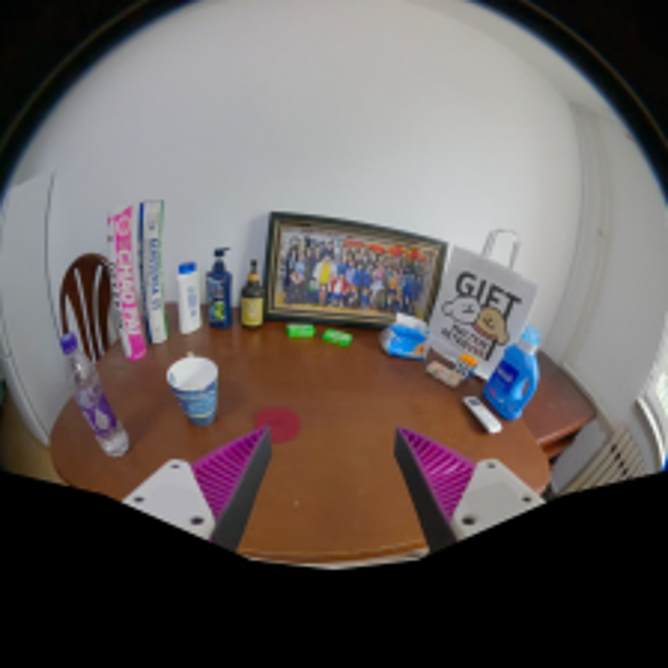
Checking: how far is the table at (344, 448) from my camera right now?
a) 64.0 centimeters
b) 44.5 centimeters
b

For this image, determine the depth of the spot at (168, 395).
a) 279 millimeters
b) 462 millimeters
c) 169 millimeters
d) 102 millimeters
b

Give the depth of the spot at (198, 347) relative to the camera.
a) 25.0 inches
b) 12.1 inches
a

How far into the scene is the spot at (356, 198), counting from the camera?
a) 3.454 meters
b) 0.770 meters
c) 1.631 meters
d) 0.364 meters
b

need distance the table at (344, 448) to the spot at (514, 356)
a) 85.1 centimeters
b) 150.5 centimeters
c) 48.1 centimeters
c

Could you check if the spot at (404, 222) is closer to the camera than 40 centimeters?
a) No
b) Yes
a

